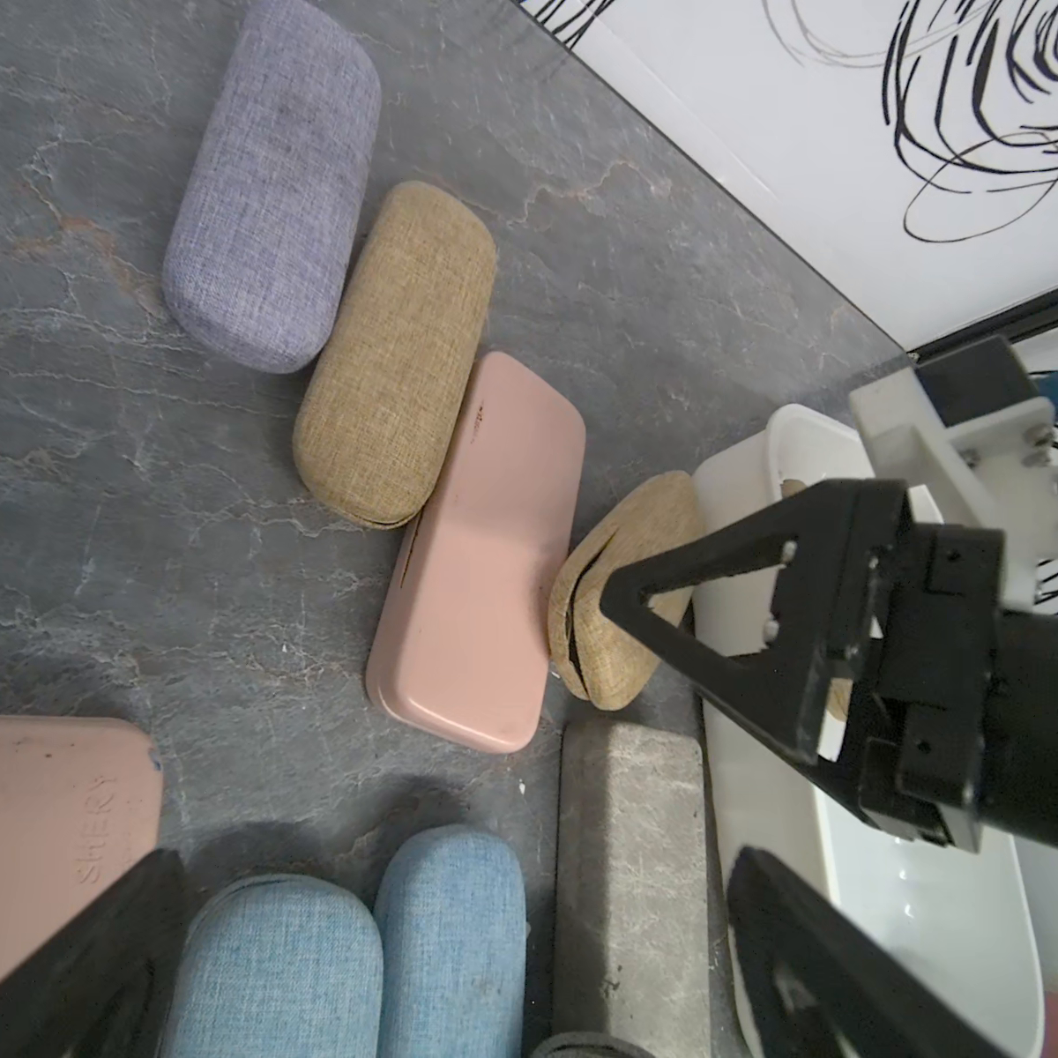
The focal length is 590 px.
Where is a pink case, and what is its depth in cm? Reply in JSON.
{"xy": [458, 663], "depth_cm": 22.5}
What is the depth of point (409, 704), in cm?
21.1
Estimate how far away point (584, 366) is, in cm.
35.9
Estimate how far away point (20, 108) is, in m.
0.207
